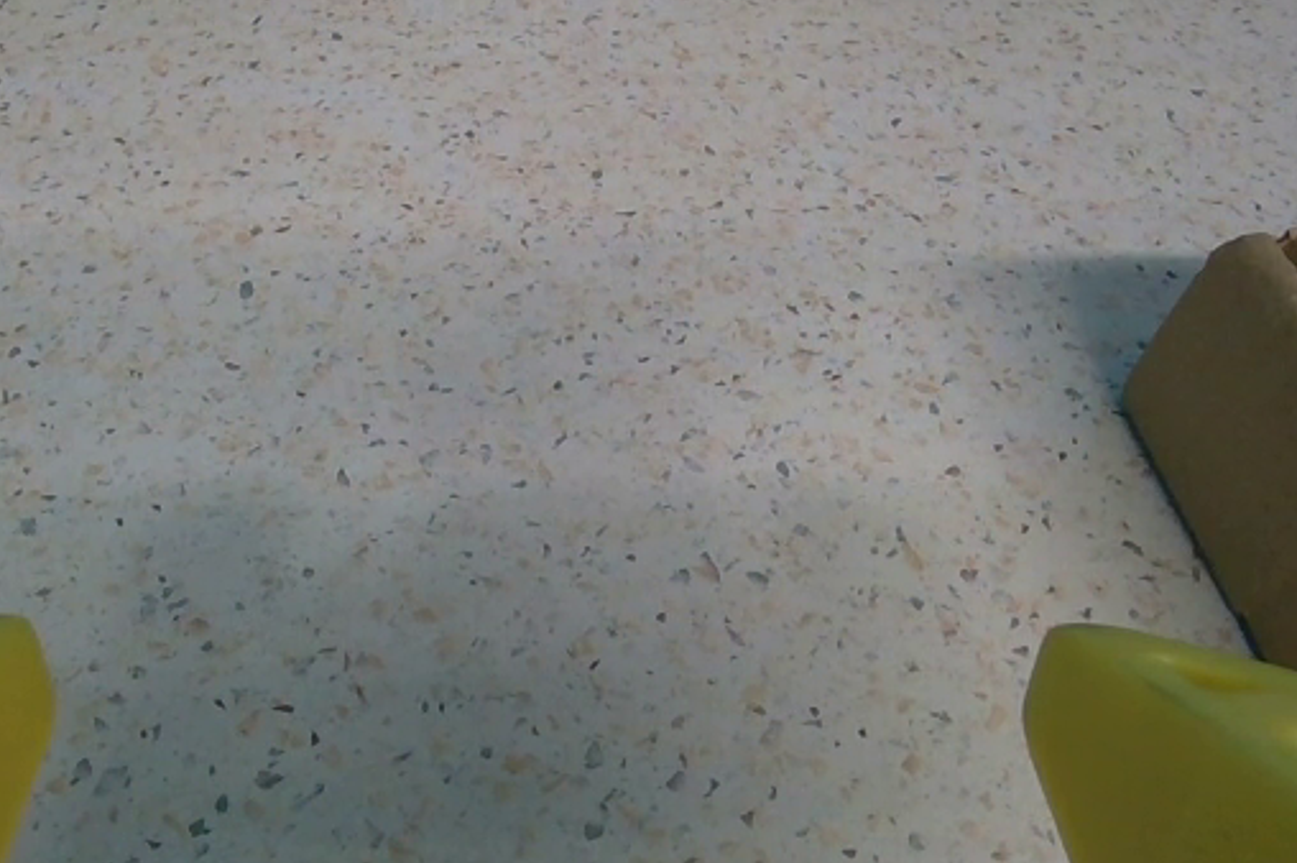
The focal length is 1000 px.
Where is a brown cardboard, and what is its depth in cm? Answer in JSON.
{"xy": [1231, 389], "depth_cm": 18.4}
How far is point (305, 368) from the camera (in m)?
0.217
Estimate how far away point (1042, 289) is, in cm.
24.3
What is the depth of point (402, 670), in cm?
17.4
